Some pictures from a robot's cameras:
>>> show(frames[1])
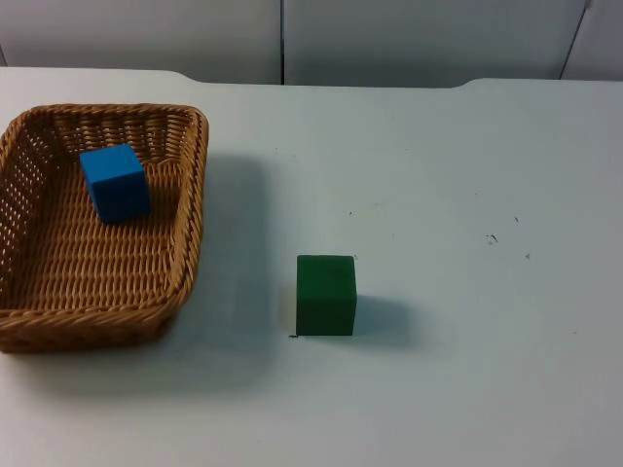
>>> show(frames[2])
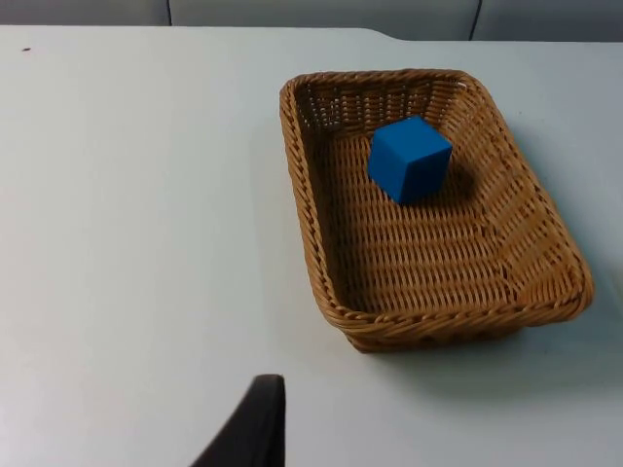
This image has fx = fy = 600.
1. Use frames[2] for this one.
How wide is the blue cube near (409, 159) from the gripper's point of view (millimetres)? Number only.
82
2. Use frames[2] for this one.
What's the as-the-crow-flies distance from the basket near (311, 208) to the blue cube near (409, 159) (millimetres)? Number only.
104
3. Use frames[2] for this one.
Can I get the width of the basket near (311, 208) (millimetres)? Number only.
200
